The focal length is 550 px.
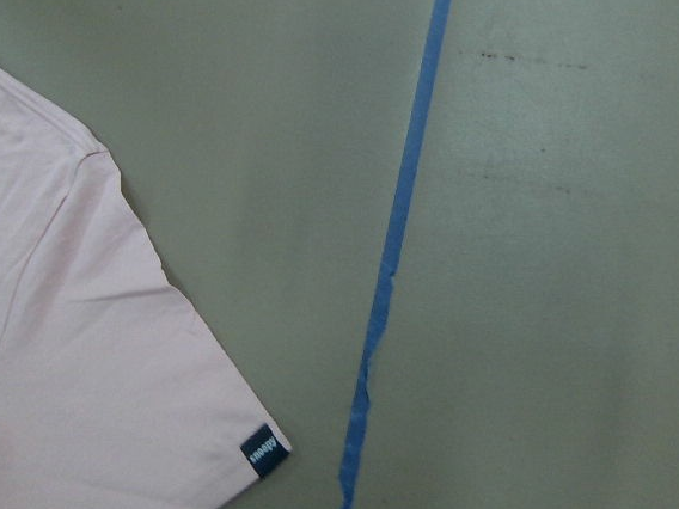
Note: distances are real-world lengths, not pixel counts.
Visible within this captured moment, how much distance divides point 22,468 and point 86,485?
0.130 ft

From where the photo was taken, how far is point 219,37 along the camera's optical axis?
1.195 feet

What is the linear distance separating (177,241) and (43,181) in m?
0.099

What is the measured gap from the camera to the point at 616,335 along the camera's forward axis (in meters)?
0.297

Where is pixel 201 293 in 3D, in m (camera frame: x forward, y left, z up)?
(0.329, 0.081, -0.023)

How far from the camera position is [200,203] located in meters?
0.341

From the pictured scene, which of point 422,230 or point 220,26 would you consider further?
point 220,26

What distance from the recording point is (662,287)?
0.983 ft

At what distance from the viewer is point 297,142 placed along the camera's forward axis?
13.47 inches

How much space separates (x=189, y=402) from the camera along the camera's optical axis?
315 millimetres

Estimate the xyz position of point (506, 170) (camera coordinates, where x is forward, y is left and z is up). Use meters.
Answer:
(0.324, -0.099, 0.050)

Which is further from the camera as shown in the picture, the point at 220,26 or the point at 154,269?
the point at 220,26

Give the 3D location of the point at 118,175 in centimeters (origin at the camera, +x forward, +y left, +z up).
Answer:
(34.8, 13.8, 5.0)

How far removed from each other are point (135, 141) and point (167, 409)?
0.168m

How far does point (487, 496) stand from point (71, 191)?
299mm

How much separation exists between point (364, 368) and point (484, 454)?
7.8cm

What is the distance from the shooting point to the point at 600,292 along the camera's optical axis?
0.994ft

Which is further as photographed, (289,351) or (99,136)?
(99,136)

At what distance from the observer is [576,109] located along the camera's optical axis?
0.327 meters

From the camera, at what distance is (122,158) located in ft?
1.160

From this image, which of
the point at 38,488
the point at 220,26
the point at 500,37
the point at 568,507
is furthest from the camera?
the point at 220,26

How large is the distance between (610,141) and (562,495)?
0.199 metres

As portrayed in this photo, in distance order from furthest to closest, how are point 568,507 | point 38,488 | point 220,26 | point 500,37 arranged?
point 220,26 → point 500,37 → point 38,488 → point 568,507
